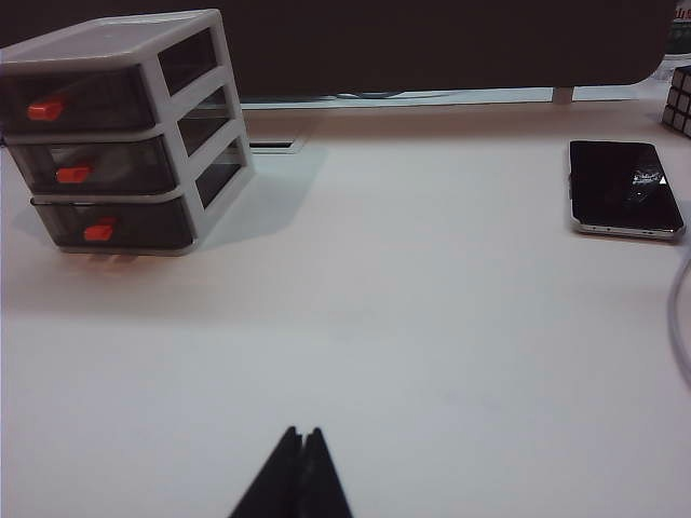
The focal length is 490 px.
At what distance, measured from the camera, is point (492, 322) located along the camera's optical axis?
0.312 meters

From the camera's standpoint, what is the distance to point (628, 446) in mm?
236

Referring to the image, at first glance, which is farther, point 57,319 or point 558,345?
point 57,319

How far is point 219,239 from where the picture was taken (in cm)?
42.4

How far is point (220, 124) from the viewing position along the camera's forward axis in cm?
46.5

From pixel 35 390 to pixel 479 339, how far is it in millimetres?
272

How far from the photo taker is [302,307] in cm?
34.0

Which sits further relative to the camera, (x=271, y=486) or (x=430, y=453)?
(x=430, y=453)

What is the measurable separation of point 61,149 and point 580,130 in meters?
0.508

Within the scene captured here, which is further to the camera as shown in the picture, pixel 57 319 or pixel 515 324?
pixel 57 319

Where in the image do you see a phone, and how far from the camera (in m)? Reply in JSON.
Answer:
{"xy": [625, 187], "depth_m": 0.415}

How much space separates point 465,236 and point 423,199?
0.237ft

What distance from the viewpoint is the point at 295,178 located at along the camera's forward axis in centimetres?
51.2

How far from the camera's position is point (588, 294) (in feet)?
1.068

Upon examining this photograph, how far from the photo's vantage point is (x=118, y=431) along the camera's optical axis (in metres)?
0.268

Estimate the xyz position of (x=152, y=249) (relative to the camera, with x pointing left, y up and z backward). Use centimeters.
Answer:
(16.4, 0.6, -40.7)

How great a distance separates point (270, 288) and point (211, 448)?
131mm

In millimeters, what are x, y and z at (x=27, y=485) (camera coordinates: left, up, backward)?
(162, -114, -245)
